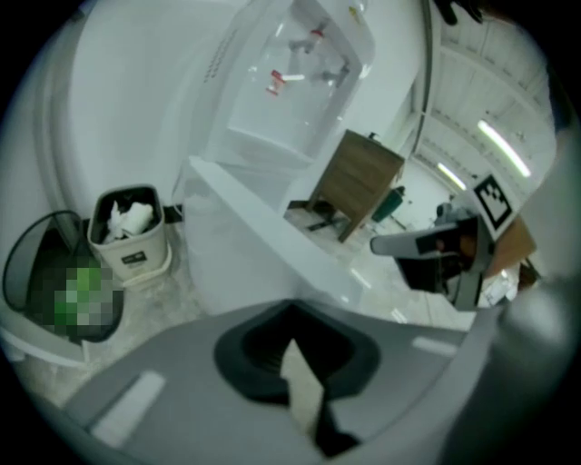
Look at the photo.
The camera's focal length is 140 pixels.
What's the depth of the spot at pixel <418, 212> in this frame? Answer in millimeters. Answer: 4113
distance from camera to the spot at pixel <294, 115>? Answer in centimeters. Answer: 24.6
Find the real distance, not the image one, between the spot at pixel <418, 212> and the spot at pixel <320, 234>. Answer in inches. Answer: 220.4
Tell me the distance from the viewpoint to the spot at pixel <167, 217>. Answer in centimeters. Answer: 48.1
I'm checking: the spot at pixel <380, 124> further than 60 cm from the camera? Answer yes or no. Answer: Yes
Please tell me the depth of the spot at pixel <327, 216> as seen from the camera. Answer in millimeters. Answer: 1340
